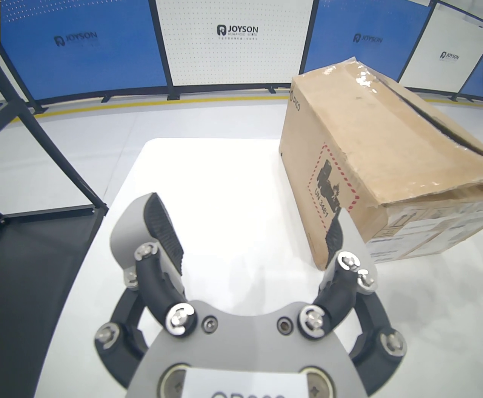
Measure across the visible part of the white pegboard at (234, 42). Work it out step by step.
Physical size ≈ 141.6 cm
Edges: (164, 42), (304, 42)
Size in pixels = 304 - 164 = 140 px
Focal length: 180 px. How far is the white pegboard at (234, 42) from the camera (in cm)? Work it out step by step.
Depth = focal length × physical size / size in pixels = 180 × 141.6 / 140 = 182.1 cm
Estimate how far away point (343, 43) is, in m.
1.863
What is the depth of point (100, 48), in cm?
149.7
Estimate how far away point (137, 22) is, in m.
1.443
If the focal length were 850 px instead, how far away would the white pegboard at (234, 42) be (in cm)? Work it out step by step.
Depth = focal length × physical size / size in pixels = 850 × 141.6 / 140 = 859.7 cm
